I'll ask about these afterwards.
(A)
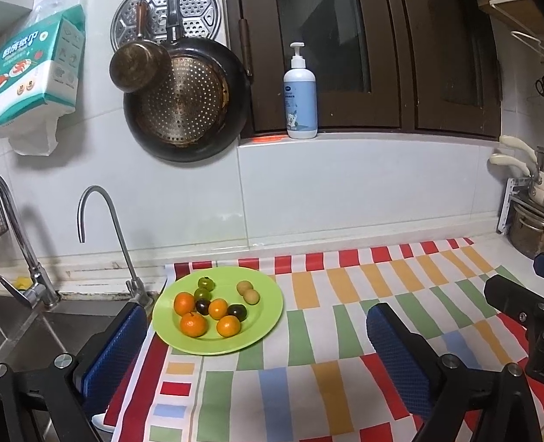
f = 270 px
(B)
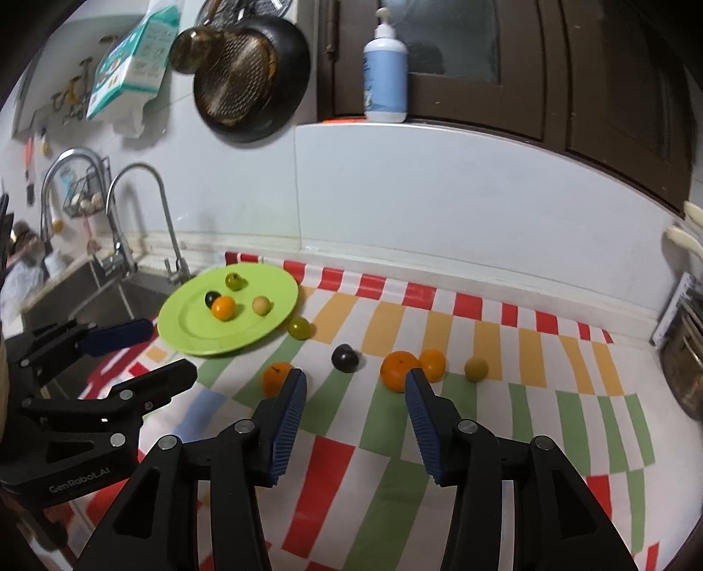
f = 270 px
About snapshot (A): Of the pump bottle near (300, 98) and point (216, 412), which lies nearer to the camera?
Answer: Point (216, 412).
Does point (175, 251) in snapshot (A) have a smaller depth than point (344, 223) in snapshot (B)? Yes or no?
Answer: No.
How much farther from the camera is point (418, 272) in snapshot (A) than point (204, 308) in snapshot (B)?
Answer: 4.4 inches.
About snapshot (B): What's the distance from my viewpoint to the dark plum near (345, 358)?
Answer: 10.9 inches.
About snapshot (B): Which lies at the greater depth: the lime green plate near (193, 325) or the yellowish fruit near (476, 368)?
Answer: The lime green plate.
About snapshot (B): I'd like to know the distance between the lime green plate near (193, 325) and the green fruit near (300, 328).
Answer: 6.5 inches.
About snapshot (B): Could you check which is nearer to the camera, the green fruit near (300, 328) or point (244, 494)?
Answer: Point (244, 494).
